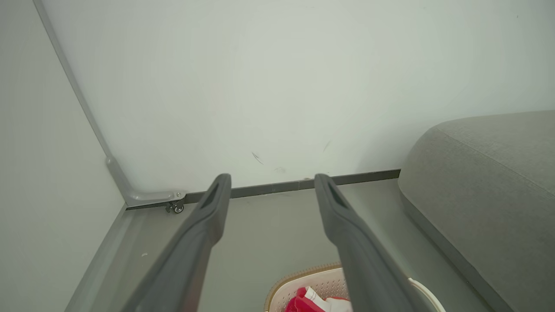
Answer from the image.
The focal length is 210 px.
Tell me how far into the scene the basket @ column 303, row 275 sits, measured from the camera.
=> 42.3 centimetres
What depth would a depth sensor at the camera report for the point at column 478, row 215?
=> 43.8 centimetres
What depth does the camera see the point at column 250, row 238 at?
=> 69.0 centimetres
